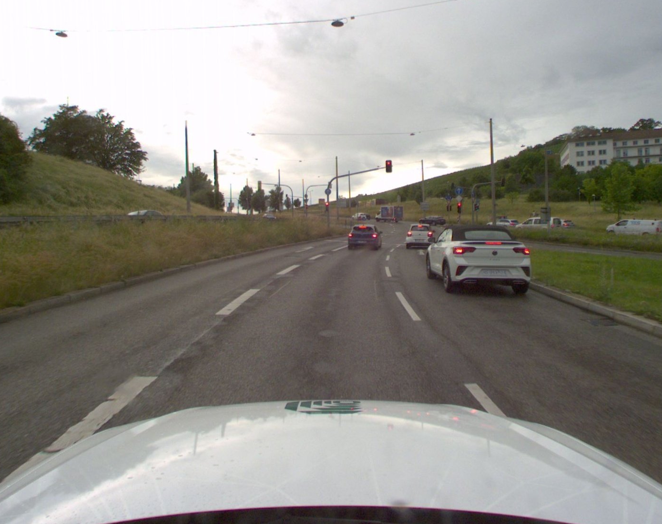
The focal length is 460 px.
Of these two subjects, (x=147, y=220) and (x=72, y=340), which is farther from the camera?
(x=147, y=220)

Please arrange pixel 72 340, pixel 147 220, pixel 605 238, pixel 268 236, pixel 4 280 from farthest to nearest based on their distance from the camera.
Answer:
1. pixel 605 238
2. pixel 268 236
3. pixel 147 220
4. pixel 4 280
5. pixel 72 340

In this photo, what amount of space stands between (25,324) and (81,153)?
6262 cm

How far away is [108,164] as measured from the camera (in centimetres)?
6335

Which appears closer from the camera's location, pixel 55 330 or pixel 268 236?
pixel 55 330

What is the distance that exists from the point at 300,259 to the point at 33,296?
37.6 ft

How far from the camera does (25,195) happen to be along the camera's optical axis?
33.0 metres

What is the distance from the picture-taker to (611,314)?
7837 millimetres

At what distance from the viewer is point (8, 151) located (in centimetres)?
3210

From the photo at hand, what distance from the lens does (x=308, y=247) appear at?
89.4 feet

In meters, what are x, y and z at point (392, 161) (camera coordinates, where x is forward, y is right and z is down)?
(39.07, 5.13, -8.53)

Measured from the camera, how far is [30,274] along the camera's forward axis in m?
8.51

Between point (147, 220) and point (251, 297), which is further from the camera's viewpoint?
point (147, 220)

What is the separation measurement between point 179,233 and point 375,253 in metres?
9.82

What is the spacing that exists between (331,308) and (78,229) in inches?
426

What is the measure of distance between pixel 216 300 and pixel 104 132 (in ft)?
209

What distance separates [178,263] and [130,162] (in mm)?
59117

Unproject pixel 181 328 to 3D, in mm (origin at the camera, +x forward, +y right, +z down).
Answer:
(6816, -2224, 945)

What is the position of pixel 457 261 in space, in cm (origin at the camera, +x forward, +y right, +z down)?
(989, 264, -3)

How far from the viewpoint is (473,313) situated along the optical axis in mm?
8063

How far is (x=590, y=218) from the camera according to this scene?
2463 inches

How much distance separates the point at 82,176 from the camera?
46801mm

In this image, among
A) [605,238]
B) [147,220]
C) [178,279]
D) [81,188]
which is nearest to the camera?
[178,279]
